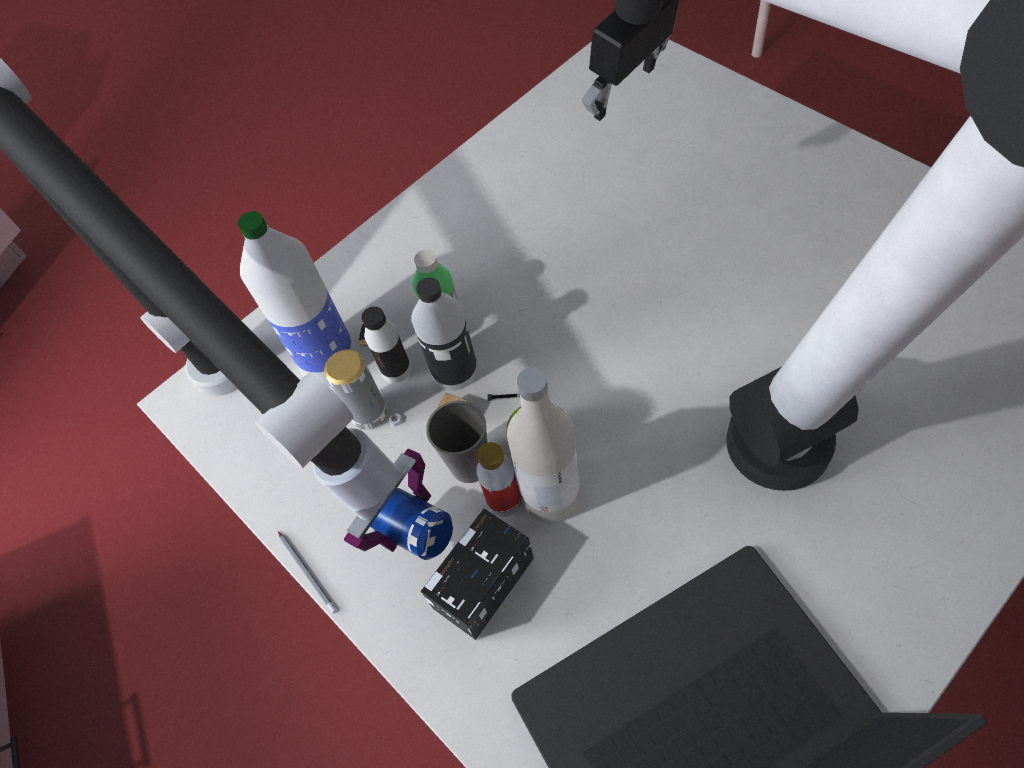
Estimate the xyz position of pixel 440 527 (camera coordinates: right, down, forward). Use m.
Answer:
(-0.083, 0.167, 0.956)

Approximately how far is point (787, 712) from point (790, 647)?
0.07 metres

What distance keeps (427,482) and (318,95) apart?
174.1 centimetres

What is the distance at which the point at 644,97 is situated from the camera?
1436mm

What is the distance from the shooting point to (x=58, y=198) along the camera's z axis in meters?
0.83

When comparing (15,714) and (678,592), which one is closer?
(678,592)

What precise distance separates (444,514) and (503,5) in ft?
6.90

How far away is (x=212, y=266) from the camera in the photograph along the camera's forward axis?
2155 mm

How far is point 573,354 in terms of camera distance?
46.63 inches

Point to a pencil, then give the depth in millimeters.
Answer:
(307,573), 1052 millimeters

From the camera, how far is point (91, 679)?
163.4 centimetres

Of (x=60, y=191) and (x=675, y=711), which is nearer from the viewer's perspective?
(x=60, y=191)

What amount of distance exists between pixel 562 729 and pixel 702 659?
179 mm

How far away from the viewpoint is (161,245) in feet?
2.71

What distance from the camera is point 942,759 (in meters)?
1.41

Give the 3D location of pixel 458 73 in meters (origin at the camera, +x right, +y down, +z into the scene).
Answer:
(-0.159, -0.924, 2.438)

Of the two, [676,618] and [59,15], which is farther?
[59,15]

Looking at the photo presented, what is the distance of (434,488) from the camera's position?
3.612ft
